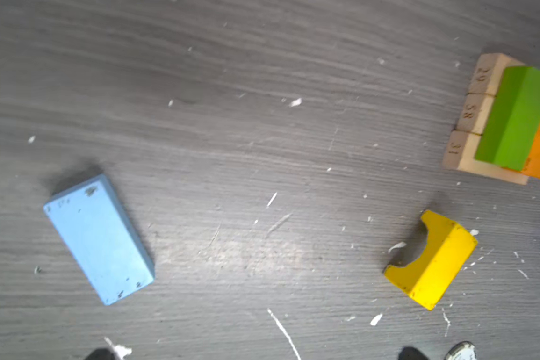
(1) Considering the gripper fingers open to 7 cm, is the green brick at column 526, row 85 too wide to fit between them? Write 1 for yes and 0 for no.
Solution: 0
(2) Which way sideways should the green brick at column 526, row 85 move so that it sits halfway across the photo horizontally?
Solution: left
